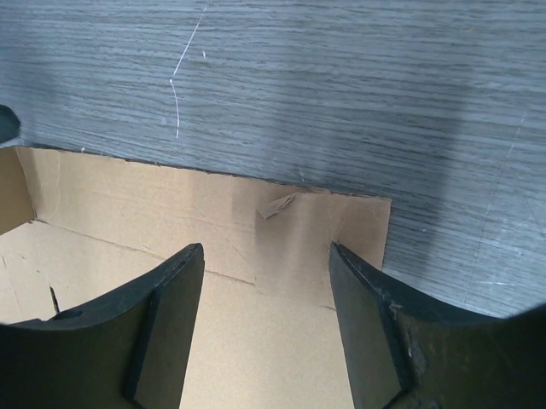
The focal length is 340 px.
> Looking at the image, is the cardboard seen at (150,209) situated on the gripper's left or right?
Looks like left.
> If the hand keeps moving straight where it points, how far until the fingertips are level with the cardboard seen at (150,209)? Round it.
About 5 cm, forward only.
